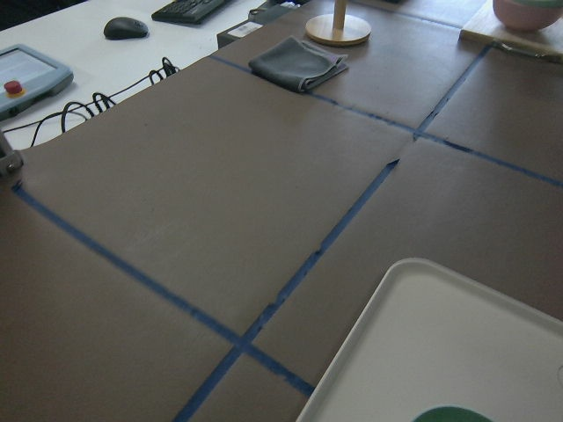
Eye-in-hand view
Pixel (261, 194) — depth?
(A) 213 mm
(B) 460 mm
(C) 99 mm
Answer: B
Pixel (297, 62) — depth?
(A) 1131 mm
(B) 680 mm
Answer: B
Pixel (192, 361) — depth?
(A) 358 mm
(B) 171 mm
Answer: A
Pixel (279, 382) — depth?
(A) 1148 mm
(B) 353 mm
(C) 196 mm
(D) 637 mm
Answer: B
